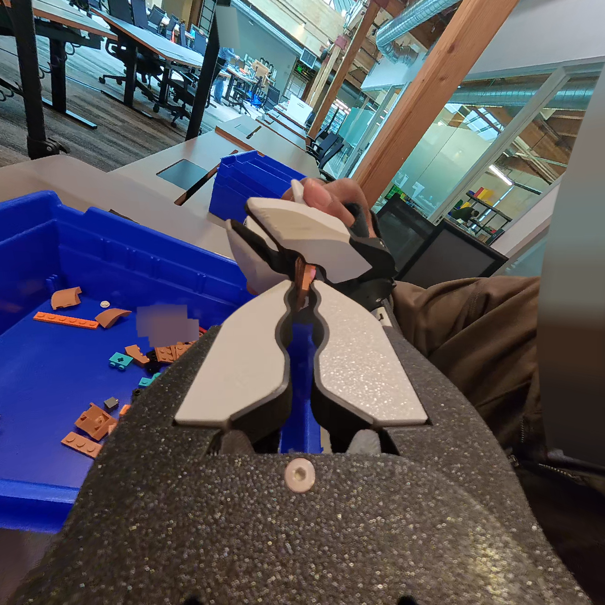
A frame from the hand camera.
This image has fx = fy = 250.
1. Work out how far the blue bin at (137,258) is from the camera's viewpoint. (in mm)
259 mm
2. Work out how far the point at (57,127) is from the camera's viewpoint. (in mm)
2083 mm
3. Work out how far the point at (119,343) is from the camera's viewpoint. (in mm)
255 mm
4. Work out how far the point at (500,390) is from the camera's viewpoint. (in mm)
325 mm
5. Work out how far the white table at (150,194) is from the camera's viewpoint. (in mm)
540 mm
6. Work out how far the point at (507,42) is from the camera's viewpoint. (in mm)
2858 mm
